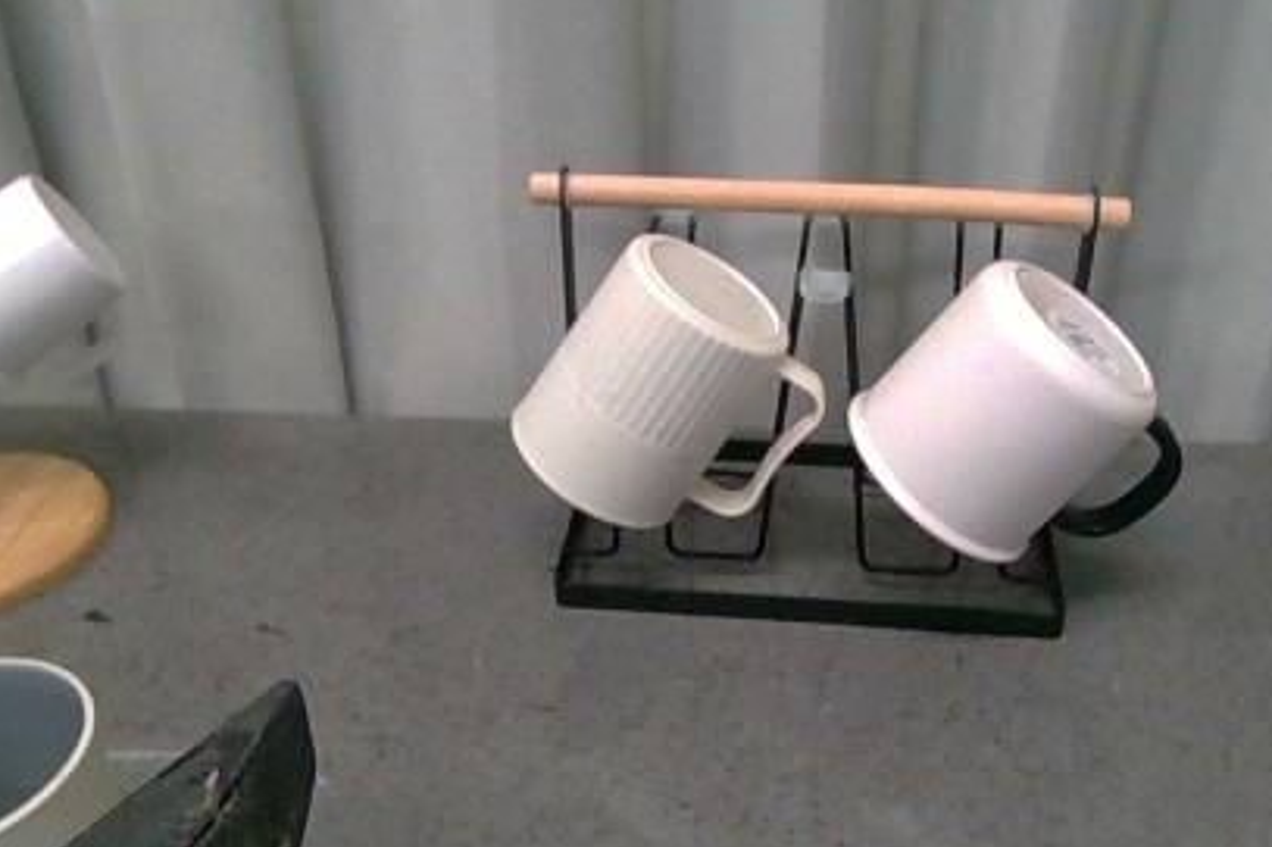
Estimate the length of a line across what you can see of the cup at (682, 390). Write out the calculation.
Physical span: about 11.3 cm
Opposite edges: (594, 516), (754, 289)
Apparent span = sqrt((754 - 594)^2 + (516 - 289)^2) = 278 px
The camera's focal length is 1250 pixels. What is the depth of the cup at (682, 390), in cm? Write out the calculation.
Depth = focal length * physical span / apparent span = 1250 * 11.3 / 278 = 50.8 cm
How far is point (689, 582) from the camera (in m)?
0.562
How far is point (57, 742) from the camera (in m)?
0.378
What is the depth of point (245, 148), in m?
0.613
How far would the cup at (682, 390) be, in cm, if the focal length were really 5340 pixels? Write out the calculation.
Depth = focal length * physical span / apparent span = 5340 * 11.3 / 278 = 217.1 cm
